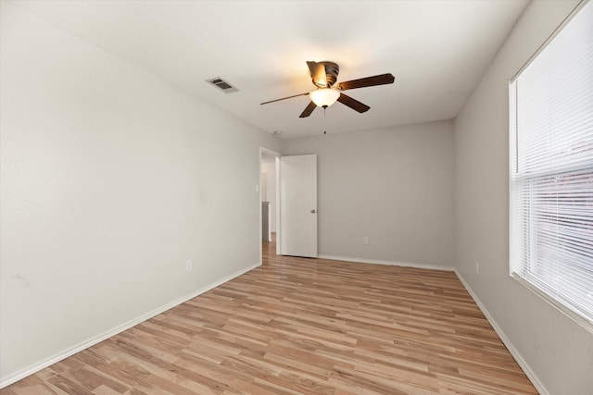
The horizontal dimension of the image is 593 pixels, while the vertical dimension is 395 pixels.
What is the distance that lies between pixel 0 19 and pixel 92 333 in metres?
2.33

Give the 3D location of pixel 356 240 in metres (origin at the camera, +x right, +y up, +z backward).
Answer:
(1.14, -0.81, -4.78)

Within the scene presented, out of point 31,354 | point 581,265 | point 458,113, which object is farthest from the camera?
point 458,113

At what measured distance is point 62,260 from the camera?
191 cm

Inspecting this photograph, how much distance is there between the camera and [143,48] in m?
2.17

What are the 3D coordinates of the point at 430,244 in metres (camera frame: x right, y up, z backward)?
(2.30, -0.81, -4.30)

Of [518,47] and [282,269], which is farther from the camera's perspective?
[282,269]

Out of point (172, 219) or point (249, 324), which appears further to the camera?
point (172, 219)

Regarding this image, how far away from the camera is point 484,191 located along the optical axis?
8.55ft

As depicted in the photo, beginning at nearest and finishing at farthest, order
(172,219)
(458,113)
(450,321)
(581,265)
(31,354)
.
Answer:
1. (581,265)
2. (31,354)
3. (450,321)
4. (172,219)
5. (458,113)

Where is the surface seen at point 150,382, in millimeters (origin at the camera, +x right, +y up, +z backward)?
(-955, -1213, -1643)

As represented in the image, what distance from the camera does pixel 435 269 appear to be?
4215mm

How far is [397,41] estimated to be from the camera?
2.07 meters

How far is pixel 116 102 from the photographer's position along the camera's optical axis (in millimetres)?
2275

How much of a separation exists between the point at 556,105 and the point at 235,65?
2412mm

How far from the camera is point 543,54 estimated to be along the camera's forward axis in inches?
61.0

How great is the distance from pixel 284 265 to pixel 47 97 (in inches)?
144

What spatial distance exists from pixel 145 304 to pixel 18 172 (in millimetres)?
1530

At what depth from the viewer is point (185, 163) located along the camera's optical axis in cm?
299

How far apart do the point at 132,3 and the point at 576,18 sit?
100 inches

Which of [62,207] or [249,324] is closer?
[62,207]

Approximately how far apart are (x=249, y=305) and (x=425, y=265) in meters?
3.14

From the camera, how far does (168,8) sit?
5.61ft
